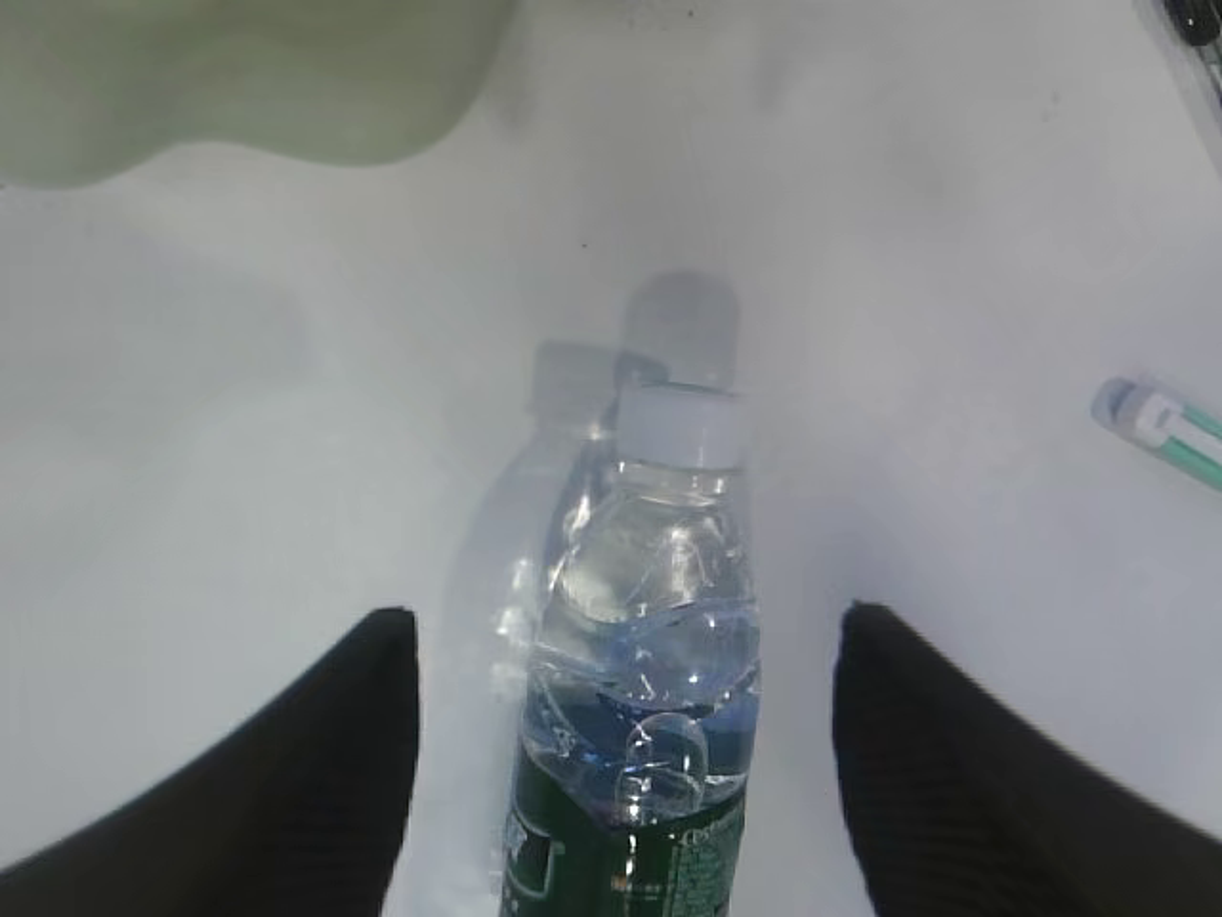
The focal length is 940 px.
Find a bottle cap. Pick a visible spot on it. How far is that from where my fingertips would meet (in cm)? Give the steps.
Where the fingertips would meet: at (629, 674), depth: about 12.0 cm
Bottle cap: at (673, 425), depth: about 22.0 cm
Forward = object depth - fingertip depth = 22.0 - 12.0 = 10.0 cm
Right of the fingertips: about 1.2 cm
Down from the fingertips: about -3.2 cm
Total distance = sqrt(forward^2 + right^2 + down^2) = sqrt(10.0^2 + 1.2^2 + (-3.2)^2) = 10.6 cm
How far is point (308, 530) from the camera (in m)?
0.25
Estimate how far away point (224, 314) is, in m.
0.24
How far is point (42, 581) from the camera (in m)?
0.24
